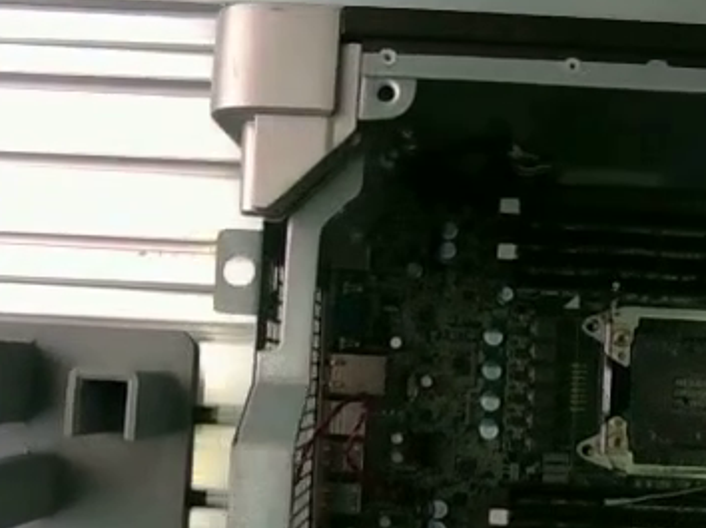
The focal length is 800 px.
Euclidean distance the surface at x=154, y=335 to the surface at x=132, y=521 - 0.088m.
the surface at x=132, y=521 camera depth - 0.376m.
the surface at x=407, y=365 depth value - 0.354m.
